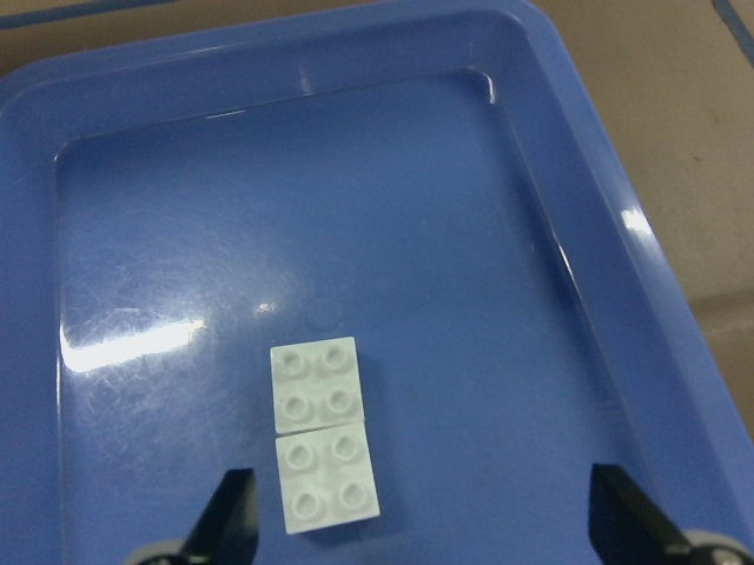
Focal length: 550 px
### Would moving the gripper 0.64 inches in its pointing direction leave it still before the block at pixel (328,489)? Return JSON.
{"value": true}

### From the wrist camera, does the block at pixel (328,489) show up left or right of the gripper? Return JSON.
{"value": "left"}

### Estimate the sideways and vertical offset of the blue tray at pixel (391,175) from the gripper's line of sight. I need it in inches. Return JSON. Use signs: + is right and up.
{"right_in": -0.3, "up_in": 3.8}

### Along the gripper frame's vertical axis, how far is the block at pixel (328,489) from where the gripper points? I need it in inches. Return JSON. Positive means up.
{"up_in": -0.7}

